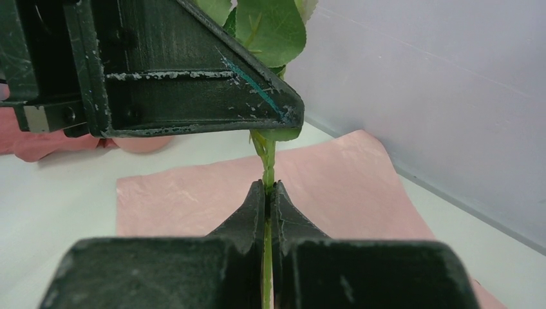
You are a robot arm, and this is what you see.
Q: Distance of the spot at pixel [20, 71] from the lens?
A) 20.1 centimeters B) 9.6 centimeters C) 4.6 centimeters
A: B
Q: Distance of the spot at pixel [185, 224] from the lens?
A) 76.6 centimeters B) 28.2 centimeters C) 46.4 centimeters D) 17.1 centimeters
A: C
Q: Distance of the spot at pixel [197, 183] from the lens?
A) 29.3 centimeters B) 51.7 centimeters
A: B
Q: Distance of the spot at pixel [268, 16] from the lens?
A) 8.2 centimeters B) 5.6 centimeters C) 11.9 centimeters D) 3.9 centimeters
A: C
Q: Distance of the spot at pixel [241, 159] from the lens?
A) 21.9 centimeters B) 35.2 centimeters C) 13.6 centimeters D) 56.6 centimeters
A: D
